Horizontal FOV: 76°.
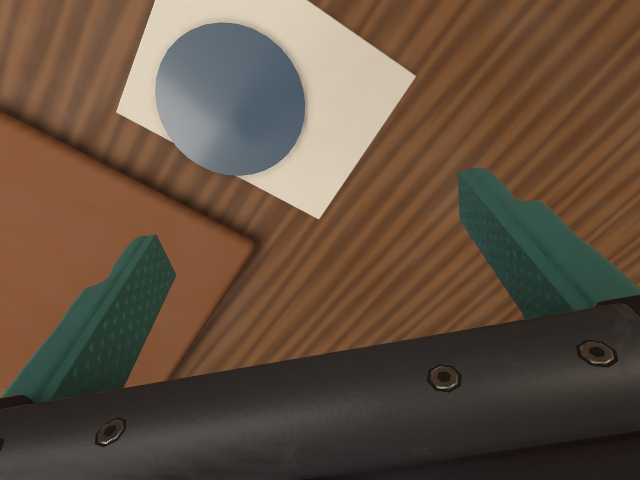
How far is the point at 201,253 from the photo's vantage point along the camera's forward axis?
0.26 metres

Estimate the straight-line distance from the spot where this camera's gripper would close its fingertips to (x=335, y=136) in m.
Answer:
0.10

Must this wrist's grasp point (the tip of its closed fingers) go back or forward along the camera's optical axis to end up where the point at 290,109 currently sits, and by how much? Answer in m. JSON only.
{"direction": "forward", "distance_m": 0.070}

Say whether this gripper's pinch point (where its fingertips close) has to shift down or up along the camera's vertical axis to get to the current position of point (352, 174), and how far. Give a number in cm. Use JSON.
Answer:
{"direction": "up", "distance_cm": 3.4}

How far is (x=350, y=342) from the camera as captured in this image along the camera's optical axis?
0.32 meters

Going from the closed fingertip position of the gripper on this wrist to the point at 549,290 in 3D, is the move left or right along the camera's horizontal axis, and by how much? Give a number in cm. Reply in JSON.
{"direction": "right", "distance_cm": 5.4}

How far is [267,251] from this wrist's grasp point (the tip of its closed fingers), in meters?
0.12

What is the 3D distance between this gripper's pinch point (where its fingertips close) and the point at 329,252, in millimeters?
122

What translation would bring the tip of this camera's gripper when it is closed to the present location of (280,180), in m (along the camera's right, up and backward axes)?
(-0.019, 0.031, -0.092)

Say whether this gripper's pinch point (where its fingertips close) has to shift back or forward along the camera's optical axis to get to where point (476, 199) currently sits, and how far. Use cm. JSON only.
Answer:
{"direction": "back", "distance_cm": 2.5}

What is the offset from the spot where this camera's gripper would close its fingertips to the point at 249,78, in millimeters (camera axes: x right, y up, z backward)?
(-32, 79, -61)

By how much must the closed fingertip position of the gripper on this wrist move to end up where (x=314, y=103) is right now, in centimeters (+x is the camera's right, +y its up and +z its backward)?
(0.2, 6.9, -7.0)

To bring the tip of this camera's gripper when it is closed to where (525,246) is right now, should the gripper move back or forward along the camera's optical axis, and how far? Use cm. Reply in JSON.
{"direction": "back", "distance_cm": 5.3}

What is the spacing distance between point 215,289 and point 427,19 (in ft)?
0.66

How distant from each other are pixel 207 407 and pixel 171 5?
0.20 m

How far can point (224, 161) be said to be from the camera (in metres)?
0.24

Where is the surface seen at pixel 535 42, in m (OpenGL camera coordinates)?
(0.111, 0.102, -0.211)

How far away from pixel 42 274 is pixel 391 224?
0.746ft

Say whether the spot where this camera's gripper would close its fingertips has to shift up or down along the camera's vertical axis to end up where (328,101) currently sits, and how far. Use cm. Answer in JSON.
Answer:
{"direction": "up", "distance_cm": 7.0}

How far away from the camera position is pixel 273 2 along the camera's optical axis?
0.20m
